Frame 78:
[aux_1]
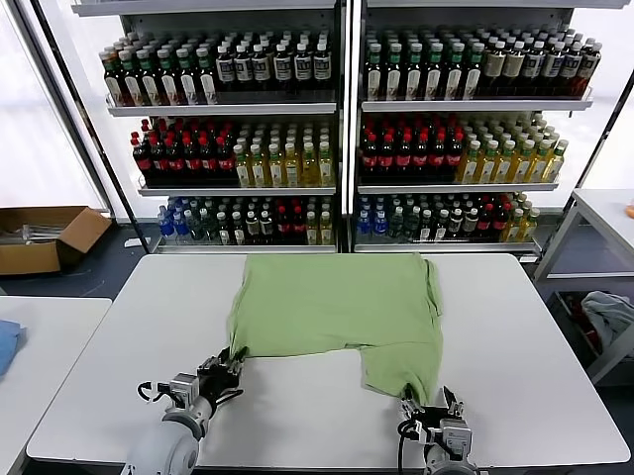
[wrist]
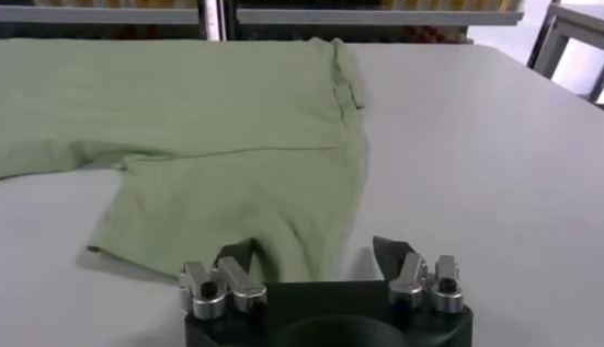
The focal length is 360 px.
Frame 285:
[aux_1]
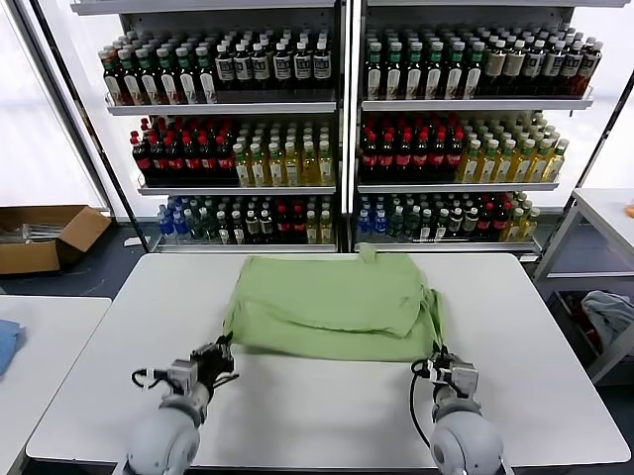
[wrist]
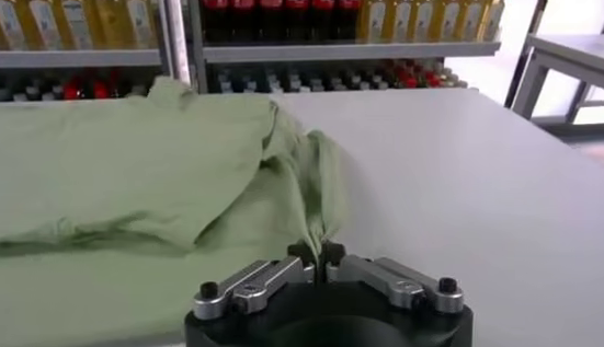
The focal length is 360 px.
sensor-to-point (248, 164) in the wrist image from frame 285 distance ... 33.5 cm
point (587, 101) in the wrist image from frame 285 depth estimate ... 211.4 cm
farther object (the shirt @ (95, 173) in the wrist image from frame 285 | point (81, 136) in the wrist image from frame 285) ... Point (81, 136) in the wrist image from frame 285
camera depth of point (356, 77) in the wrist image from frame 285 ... 121.2 cm
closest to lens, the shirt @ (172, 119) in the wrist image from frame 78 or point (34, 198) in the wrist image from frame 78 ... Point (34, 198) in the wrist image from frame 78
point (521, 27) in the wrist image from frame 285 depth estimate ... 164.3 cm
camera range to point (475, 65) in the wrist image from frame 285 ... 168.6 cm
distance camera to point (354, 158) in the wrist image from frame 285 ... 37.3 cm
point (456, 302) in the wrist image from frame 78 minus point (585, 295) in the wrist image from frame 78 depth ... -6.2 cm
